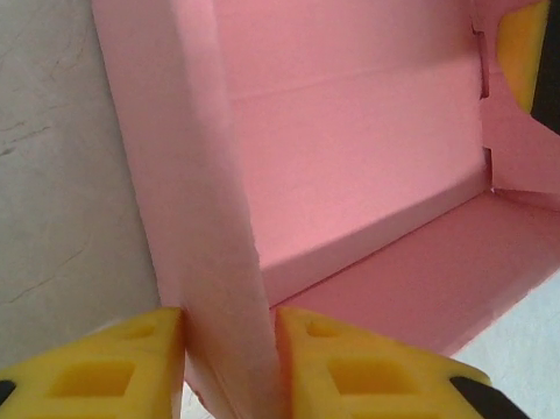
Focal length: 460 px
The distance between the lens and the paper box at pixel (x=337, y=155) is 0.137 m.
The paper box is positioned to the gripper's right.
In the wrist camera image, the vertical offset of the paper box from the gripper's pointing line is 0.014 m up.
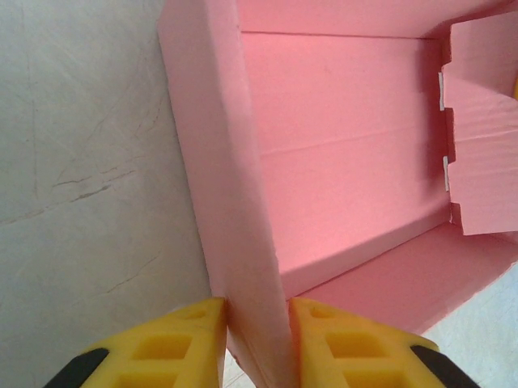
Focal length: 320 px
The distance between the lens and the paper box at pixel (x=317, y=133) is 0.129 m.
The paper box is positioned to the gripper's right.
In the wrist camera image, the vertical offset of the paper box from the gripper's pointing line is 0.038 m up.
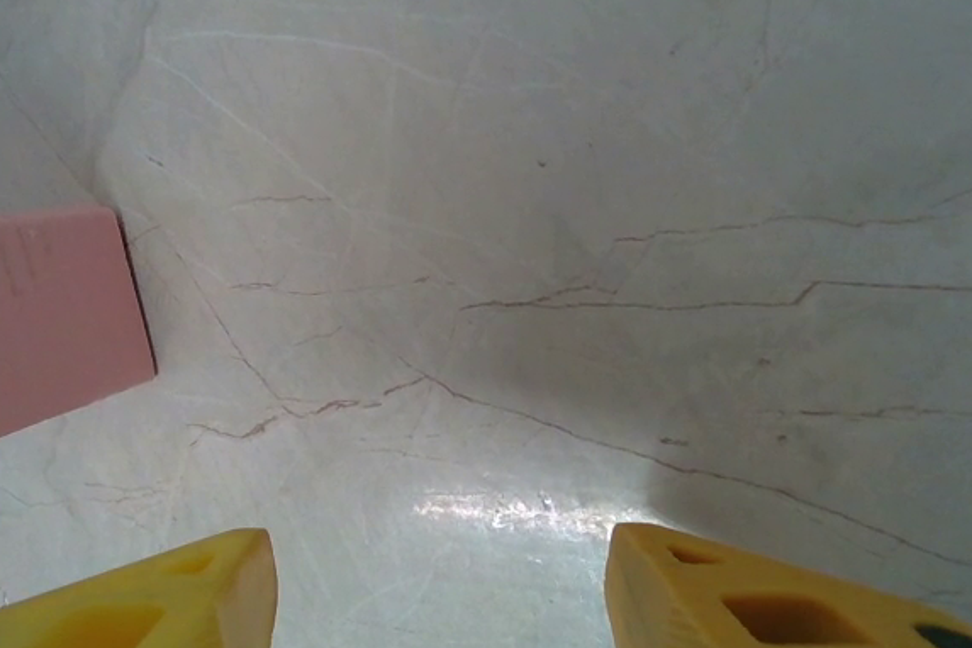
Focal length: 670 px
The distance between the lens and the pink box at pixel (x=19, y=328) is 0.131 m.
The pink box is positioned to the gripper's left.
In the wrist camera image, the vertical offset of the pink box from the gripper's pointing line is 0.012 m up.
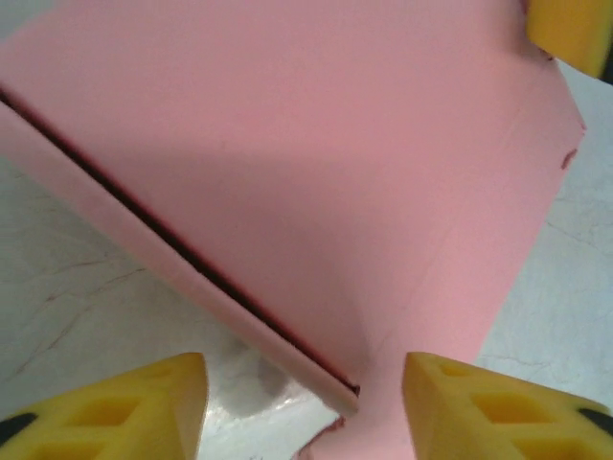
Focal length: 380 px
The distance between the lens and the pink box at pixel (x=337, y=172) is 0.100 m.
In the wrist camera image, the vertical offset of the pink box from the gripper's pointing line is 0.043 m up.
